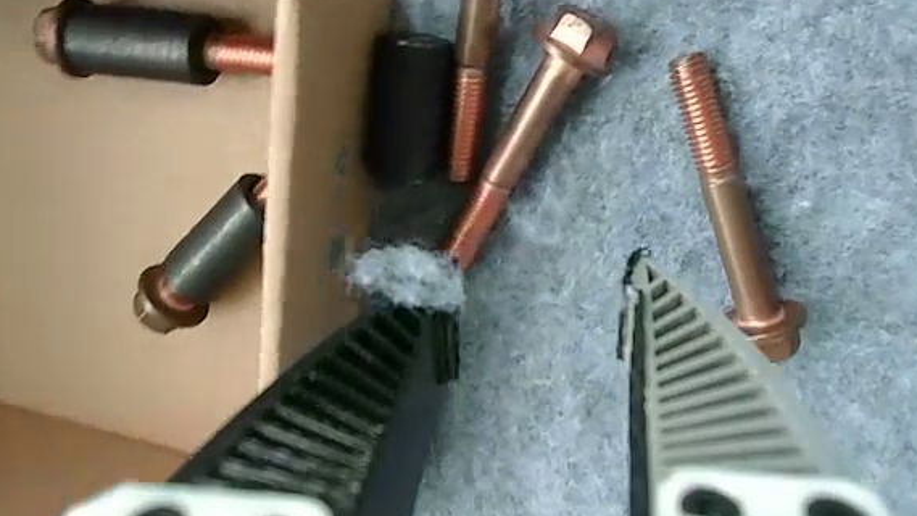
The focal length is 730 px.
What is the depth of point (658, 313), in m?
0.113
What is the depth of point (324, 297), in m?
0.172
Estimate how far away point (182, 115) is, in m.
0.199
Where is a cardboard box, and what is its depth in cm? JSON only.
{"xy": [315, 157], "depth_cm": 15.2}
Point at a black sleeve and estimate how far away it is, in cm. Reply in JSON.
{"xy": [408, 107], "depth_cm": 17.1}
